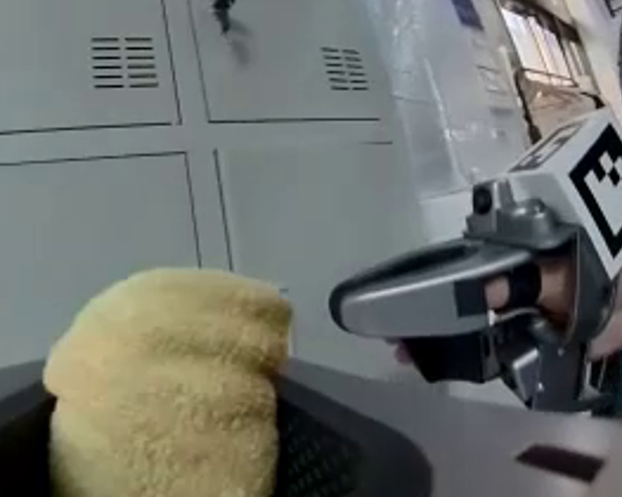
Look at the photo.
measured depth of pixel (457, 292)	19.7 cm.
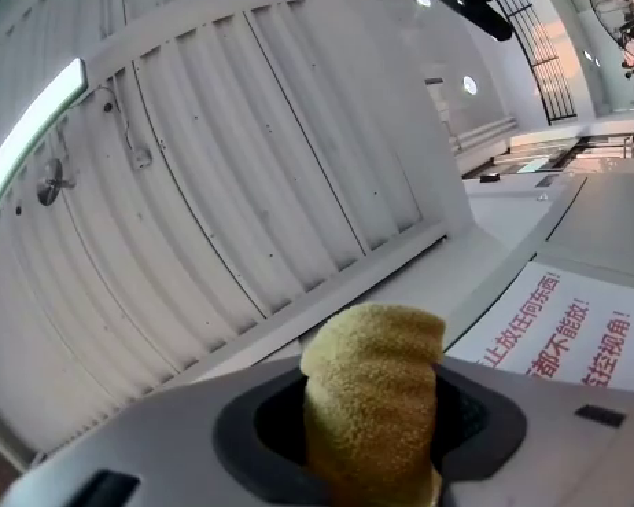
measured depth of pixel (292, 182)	112.0 cm.
